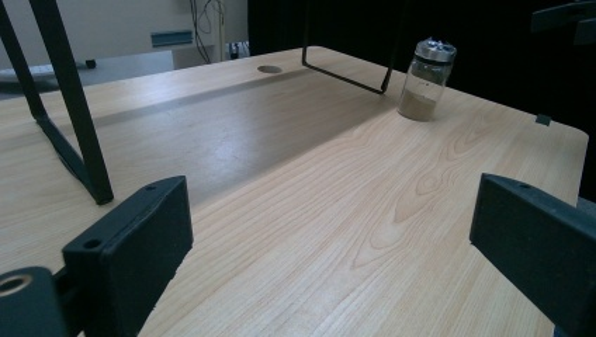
Q1. How far into the scene is the point at column 132, row 228, counting from the camera?
A1. 62 mm

Q2. Report the depth difference of the point at column 86, row 27 with respect to the point at column 158, row 204.
A2. 1232 mm

Q3. Given the point at column 87, row 149 and the point at column 94, row 41, return the one closer to the camera.
A3. The point at column 87, row 149

Q4. Depth to the point at column 433, row 304, please.
A4. 233 mm

Q5. What is the distance between the camera and the point at column 23, row 201?
A5. 288 mm

